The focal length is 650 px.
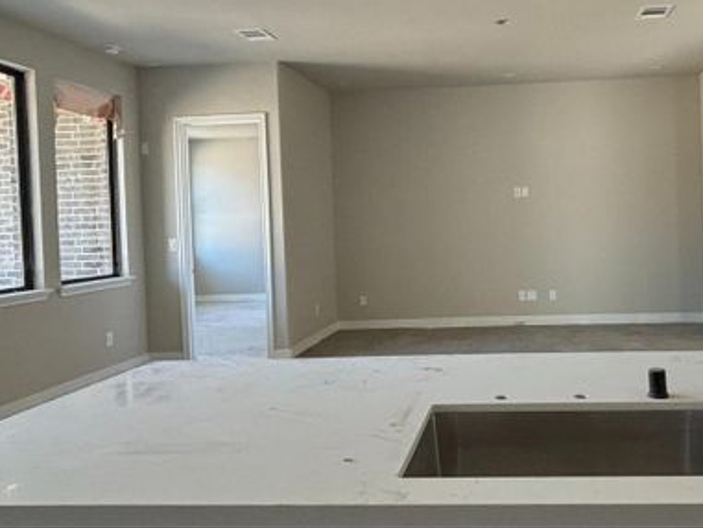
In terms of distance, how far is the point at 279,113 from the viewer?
244 inches

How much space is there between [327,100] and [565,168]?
2819 millimetres

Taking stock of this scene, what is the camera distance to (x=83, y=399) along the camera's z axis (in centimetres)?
172

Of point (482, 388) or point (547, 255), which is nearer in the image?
point (482, 388)

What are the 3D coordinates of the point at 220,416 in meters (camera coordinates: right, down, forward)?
(-0.25, 0.31, 1.46)

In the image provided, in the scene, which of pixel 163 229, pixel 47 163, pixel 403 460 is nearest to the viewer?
pixel 403 460

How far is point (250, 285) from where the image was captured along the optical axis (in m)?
11.0

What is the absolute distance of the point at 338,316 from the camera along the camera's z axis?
7.74m

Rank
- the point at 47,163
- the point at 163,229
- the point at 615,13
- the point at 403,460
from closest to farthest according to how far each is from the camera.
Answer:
the point at 403,460 < the point at 615,13 < the point at 47,163 < the point at 163,229

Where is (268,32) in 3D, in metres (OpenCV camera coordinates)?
(-0.59, -1.80, 5.17)

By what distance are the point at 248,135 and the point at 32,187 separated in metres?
5.20

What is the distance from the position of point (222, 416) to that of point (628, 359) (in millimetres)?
1042

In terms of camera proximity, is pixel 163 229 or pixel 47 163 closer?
pixel 47 163

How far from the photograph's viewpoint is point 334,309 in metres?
7.65

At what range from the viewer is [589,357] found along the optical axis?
1738 millimetres

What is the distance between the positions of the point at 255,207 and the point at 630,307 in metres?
6.22

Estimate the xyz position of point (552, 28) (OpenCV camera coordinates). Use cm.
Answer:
(159, -186, 482)

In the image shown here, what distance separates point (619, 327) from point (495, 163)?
2.29m

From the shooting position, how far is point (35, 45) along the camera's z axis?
17.4 ft

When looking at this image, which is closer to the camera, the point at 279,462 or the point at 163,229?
the point at 279,462

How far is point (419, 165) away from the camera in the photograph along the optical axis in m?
7.41

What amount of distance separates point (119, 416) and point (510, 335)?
18.2 ft

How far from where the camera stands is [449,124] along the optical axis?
287 inches
